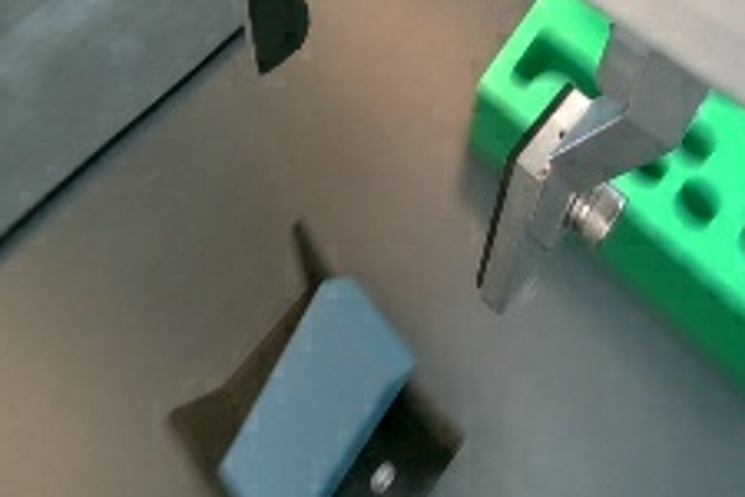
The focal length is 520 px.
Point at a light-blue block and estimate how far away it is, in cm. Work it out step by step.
Position in the image: (346, 366)
Endpoints: (267, 391), (358, 451)
Apparent size = √((358 − 267)² + (451 − 391)²) = 109 px
Physical size ≈ 5.2 cm
Depth = focal length × physical size ÷ apparent size = 520 × 5.2 ÷ 109 = 24.8 cm
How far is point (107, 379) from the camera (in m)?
0.328
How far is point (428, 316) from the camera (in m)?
0.335
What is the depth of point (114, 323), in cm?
34.0
